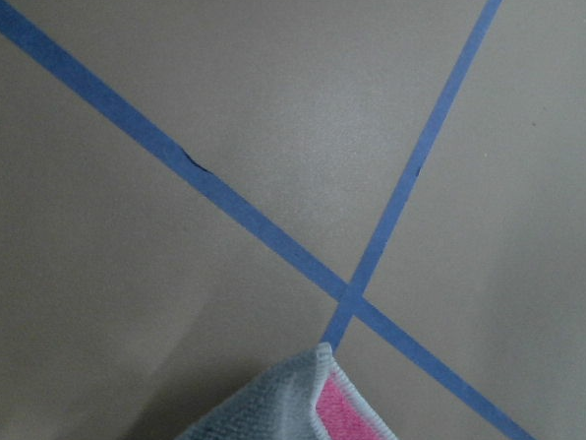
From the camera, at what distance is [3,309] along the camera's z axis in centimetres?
14.7

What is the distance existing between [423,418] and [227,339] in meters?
0.12

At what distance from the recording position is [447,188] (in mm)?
261

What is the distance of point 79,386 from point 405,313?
0.503ft

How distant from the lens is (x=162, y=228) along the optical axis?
0.578ft

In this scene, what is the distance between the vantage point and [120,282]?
0.17 meters

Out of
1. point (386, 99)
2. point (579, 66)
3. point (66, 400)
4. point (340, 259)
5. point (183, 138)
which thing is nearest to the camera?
point (66, 400)

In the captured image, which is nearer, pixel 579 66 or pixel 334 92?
pixel 334 92

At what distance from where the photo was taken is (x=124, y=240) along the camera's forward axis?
0.553ft

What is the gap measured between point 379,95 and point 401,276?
0.10 metres

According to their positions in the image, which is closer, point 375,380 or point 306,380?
point 306,380

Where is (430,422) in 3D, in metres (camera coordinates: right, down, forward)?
(0.071, 0.105, 0.235)

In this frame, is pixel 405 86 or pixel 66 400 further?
pixel 405 86

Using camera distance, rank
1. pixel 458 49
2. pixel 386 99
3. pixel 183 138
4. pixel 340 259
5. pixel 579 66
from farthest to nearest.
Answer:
pixel 579 66 → pixel 458 49 → pixel 386 99 → pixel 340 259 → pixel 183 138

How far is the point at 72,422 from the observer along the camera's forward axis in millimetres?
153

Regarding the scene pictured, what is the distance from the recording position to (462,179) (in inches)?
10.56

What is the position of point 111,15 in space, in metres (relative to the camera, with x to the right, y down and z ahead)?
(-0.069, -0.078, 0.175)

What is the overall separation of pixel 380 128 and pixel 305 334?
0.11m

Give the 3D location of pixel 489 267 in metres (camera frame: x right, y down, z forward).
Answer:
(0.117, 0.028, 0.273)

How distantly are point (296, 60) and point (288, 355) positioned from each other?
5.34 inches

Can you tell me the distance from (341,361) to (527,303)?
0.486 feet

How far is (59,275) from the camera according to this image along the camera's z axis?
0.513ft

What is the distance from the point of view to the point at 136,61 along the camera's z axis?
0.583 ft
